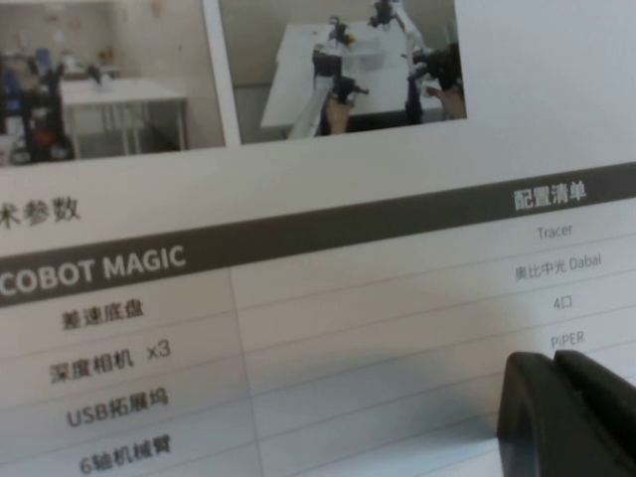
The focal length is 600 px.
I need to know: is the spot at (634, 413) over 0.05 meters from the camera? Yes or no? Yes
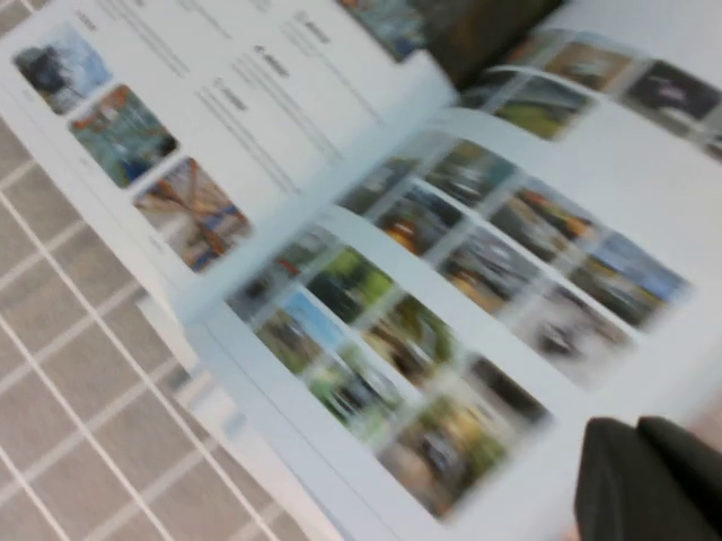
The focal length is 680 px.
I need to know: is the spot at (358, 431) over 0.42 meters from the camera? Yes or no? No
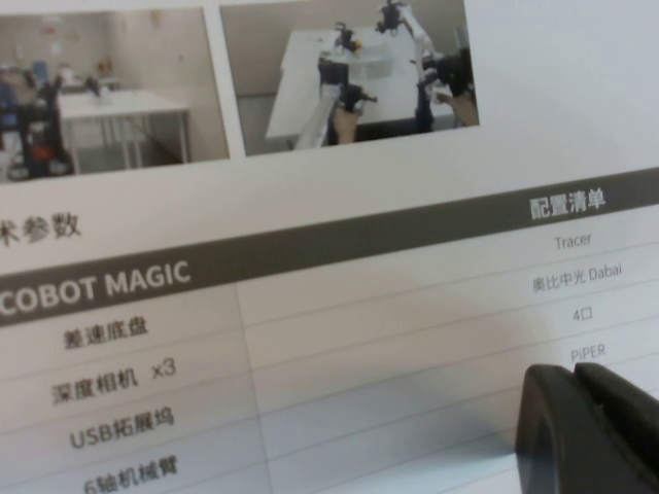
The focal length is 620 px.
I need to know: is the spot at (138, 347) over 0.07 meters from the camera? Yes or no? Yes
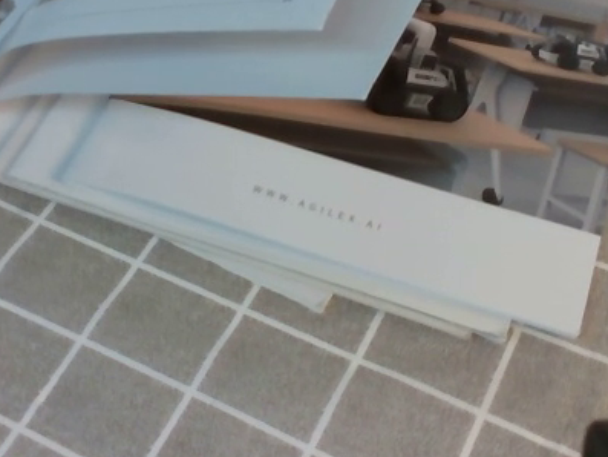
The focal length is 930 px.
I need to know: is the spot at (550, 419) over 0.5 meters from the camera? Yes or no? No
